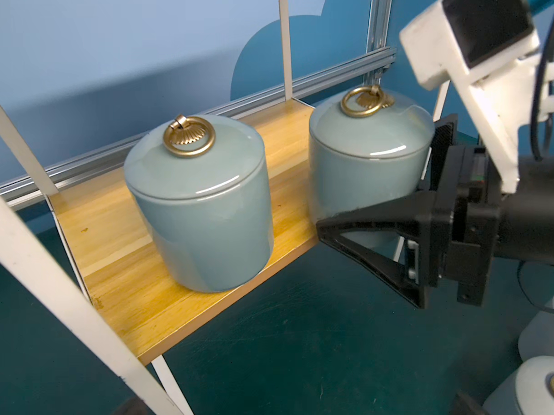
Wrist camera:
As for the grey-blue tea canister at <194, 168> and the shelf leg at <48, 284>, the farther away is the grey-blue tea canister.
From the image, the width of the grey-blue tea canister at <194, 168> is estimated at 6.6cm.
